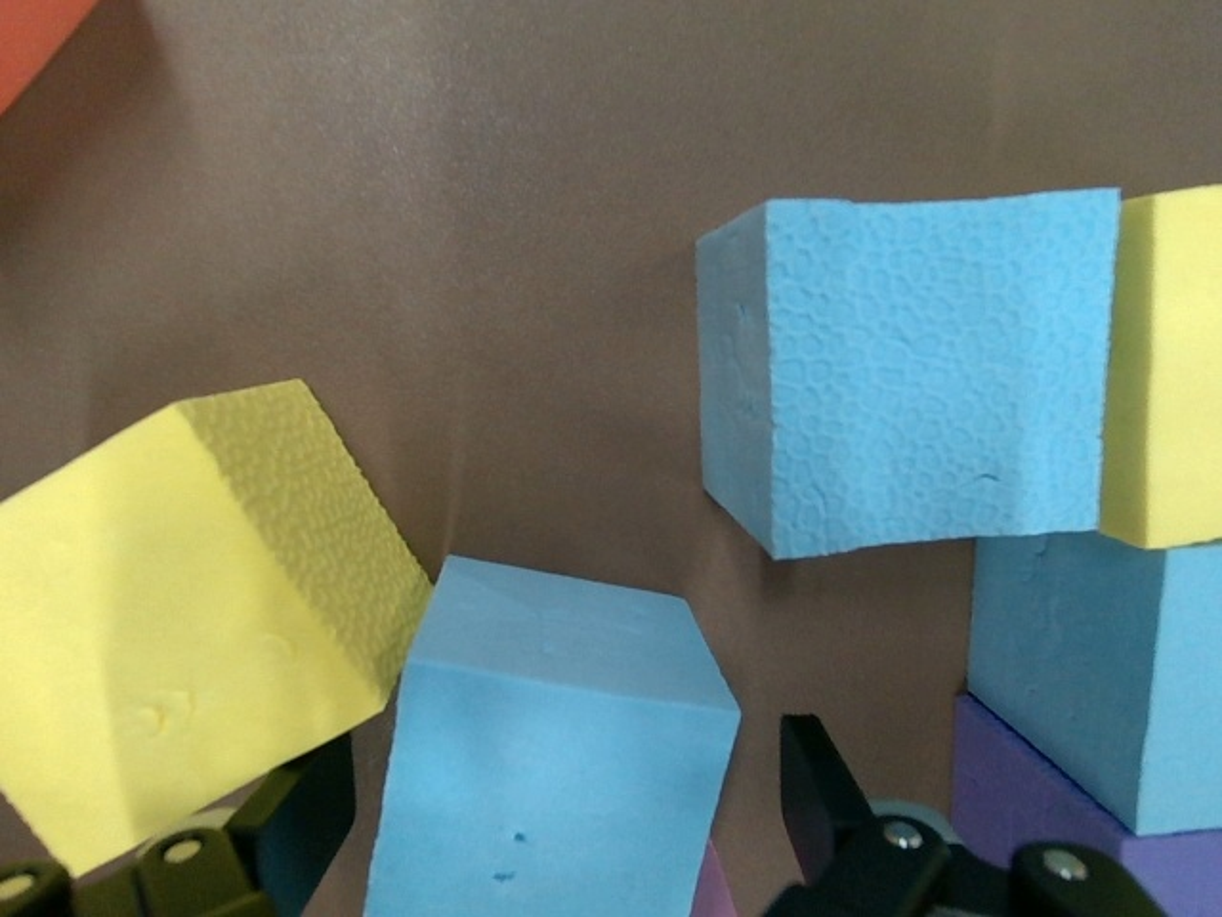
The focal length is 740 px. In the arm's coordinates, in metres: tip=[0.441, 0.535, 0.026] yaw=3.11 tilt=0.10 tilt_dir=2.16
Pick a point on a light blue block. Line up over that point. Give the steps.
Light blue block: at (566, 726)
Where the gripper would land: (566, 730)
Gap right in the image ≈ 0.000 m
Gap up in the image ≈ 0.020 m
Image right, in the arm's axes = (cos(yaw), sin(yaw)) = (cos(3.11), sin(3.11)) = (-1.000, 0.032)
Image up, in the arm's axes = (-sin(yaw), cos(yaw)) = (-0.032, -1.000)
Move = gap right × image right + gap up × image up = 0.000 × (-1.000, 0.032) + 0.020 × (-0.032, -1.000) = (-0.001, -0.020) m
Target = tip + move = (0.441, 0.535) + (-0.001, -0.020) = (0.440, 0.515) m
Distance to move = √((-0.001)² + (-0.020)²) = 0.02002 m
Lined up to begin with (within 0.02 m)? 0.02002 ≥ 0.02, so no
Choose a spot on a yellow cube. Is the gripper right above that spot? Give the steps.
Yellow cube: at (214, 593)
Where the gripper would land: (566, 730)
Gap right in the image ≈ -0.056 m
Gap up in the image ≈ 0.047 m
Image right, in the arm's axes = (cos(yaw), sin(yaw)) = (cos(3.11), sin(3.11)) = (-1.000, 0.032)
Image up, in the arm's axes = (-sin(yaw), cos(yaw)) = (-0.032, -1.000)
Move = gap right × image right + gap up × image up = -0.056 × (-1.000, 0.032) + 0.047 × (-0.032, -1.000) = (0.054, -0.049) m
Target = tip + move = (0.441, 0.535) + (0.054, -0.049) = (0.495, 0.486) m
Distance to move = √(0.054² + (-0.049)²) = 0.073 m
Lined up (within 0.02 m)? 0.073 ≥ 0.02, so no
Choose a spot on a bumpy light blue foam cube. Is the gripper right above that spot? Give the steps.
Bumpy light blue foam cube: at (1096, 631)
Where the gripper would land: (566, 730)
Gap right in the image ≈ 0.110 m
Gap up in the image ≈ 0.024 m
Image right, in the arm's axes = (cos(yaw), sin(yaw)) = (cos(3.11), sin(3.11)) = (-1.000, 0.032)
Image up, in the arm's axes = (-sin(yaw), cos(yaw)) = (-0.032, -1.000)
Move = gap right × image right + gap up × image up = 0.110 × (-1.000, 0.032) + 0.024 × (-0.032, -1.000) = (-0.111, -0.020) m
Target = tip + move = (0.441, 0.535) + (-0.111, -0.020) = (0.330, 0.515) m
Distance to move = √((-0.111)² + (-0.020)²) = 0.113 m
Lined up (within 0.02 m)? 0.113 ≥ 0.02, so no
